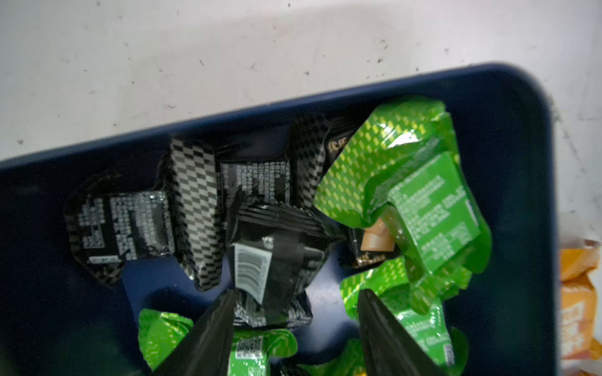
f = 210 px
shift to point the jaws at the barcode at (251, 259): 18 mm to the left, 26 mm up
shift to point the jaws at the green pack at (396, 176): 43 mm to the right, 49 mm up
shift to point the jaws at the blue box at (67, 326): 95 mm to the left, 1 mm down
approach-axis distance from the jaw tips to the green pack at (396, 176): 20 mm
